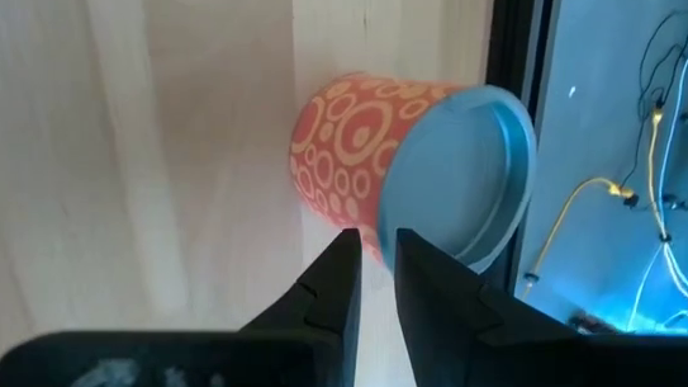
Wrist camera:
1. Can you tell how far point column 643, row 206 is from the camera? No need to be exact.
2.41 m
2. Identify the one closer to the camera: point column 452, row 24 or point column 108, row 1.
point column 108, row 1
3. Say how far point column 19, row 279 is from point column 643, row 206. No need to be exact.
2.93 m
